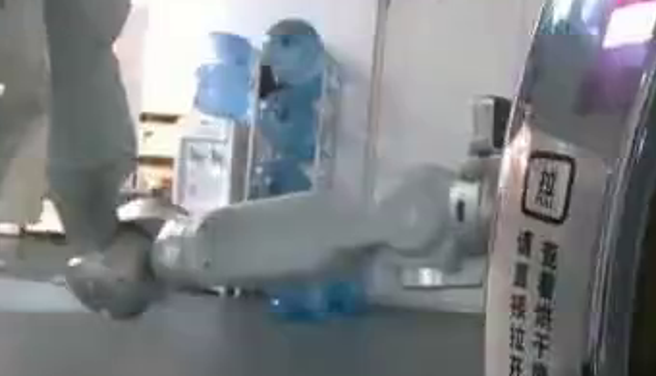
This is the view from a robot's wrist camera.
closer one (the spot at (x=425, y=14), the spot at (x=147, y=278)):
spot at (x=147, y=278)
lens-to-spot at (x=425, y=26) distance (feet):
11.3
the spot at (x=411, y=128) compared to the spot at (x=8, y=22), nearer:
spot at (x=8, y=22)
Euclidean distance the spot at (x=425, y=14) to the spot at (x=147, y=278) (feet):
10.1
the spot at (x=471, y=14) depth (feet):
11.1
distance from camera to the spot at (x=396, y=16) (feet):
11.5
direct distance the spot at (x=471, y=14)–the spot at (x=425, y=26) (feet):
0.8
